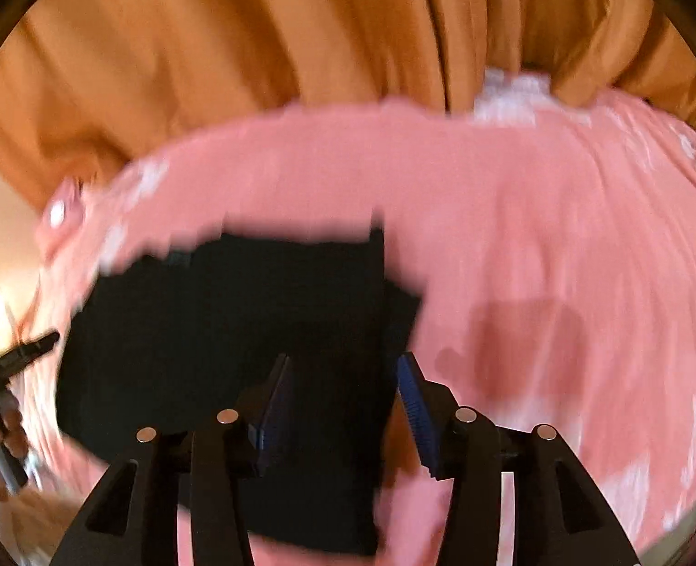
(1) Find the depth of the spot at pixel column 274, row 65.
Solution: 305 millimetres.
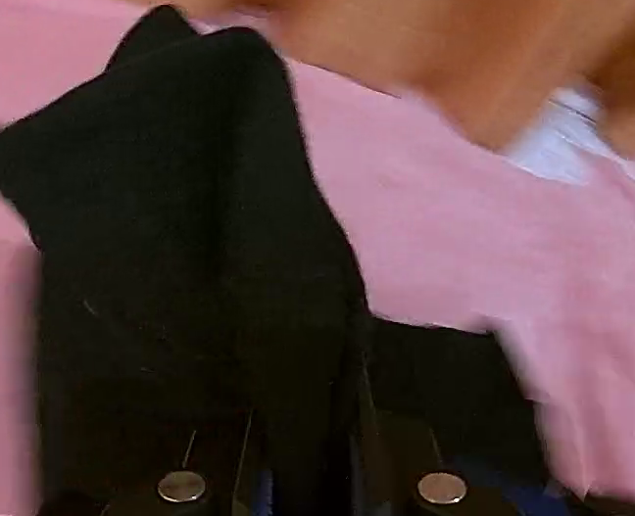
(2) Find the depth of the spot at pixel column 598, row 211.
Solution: 564 millimetres.
